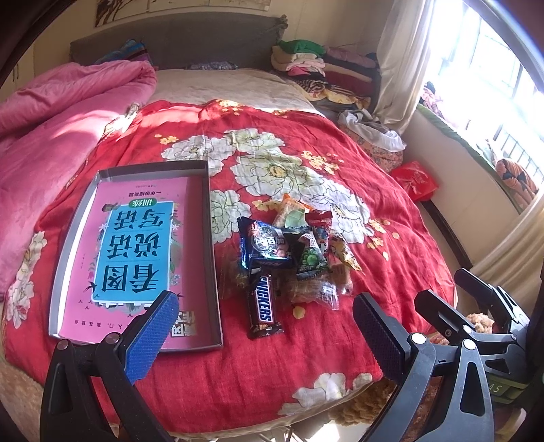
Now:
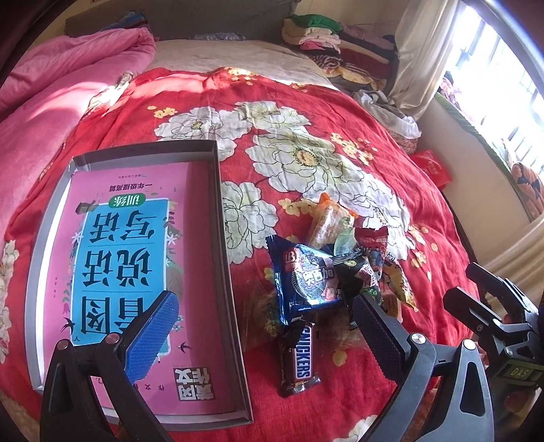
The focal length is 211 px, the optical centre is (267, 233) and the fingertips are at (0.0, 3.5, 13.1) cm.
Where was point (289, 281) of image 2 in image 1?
[249, 242]
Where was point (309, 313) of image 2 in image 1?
[266, 267]
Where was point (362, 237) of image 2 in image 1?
[310, 219]
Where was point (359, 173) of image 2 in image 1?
[320, 179]
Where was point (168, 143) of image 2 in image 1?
[172, 163]
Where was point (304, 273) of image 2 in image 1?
[260, 238]
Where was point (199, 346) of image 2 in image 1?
[189, 296]
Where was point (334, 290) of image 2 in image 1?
[284, 251]
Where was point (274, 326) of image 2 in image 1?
[243, 279]
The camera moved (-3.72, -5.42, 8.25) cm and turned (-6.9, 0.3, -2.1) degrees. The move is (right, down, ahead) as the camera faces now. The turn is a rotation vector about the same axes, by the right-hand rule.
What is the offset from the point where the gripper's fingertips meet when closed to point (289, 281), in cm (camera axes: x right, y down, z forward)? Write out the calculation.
In image 1: (249, 242)
Lens distortion: small
With the camera's turn undone = (249, 242) rotated by (6.9, -0.3, 2.1) degrees = (248, 216)
Shift in y = 216 - 281 = -65 px
Pixels from centre = 216 - 233 = -17 px
Depth = (focal length * move down - pixels from centre * move ahead) / shift = (211 * (-5.42) - (-17) * 8.25) / (-65) = (-1143.62 - (-140.25)) / (-65) = -1003.37 / (-65) = 15.4 cm
Right of the camera = (x - centre x) * depth / focal length = (289 - 267) * 15.4 / 211 = 1.6 cm
Down from the camera = (y - centre y) * depth / focal length = (281 - 233) * 15.4 / 211 = 3.5 cm
Offset = (right, down, depth) - fingertips = (1.6, 3.5, 15.4) - (0.0, 3.5, 13.1) = (1.6, 0.0, 2.3) cm
Is that point where the fingertips would close? no
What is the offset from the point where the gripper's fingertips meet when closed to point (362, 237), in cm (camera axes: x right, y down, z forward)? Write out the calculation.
In image 1: (310, 219)
Lens distortion: too large to triangulate
Depth by eye ~ 20.0 cm
Right of the camera ~ 9.7 cm
Down from the camera ~ 0.4 cm
Offset = (right, down, depth) - fingertips = (9.7, 0.4, 20.0) - (0.0, 3.5, 13.1) = (9.7, -3.1, 6.9) cm
Is that point where the fingertips would close? no
